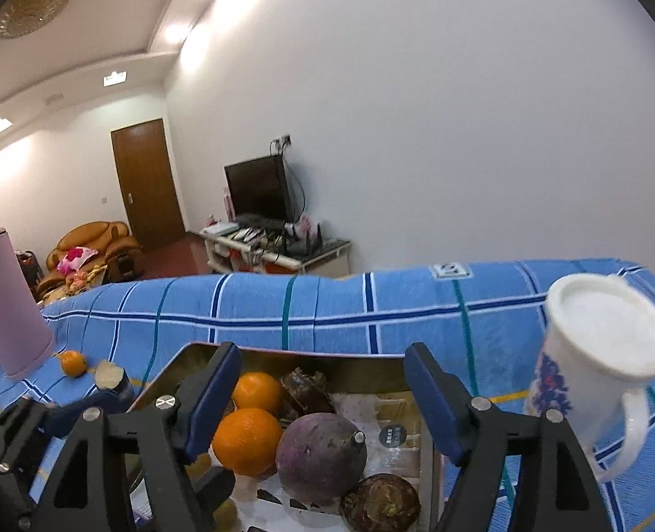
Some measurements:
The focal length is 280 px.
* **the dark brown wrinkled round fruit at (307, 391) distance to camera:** 16.4 centimeters
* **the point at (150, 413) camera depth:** 6.2 centimeters
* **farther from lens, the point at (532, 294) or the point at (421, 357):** the point at (532, 294)
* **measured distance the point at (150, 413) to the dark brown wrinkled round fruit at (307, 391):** 11.5 centimeters
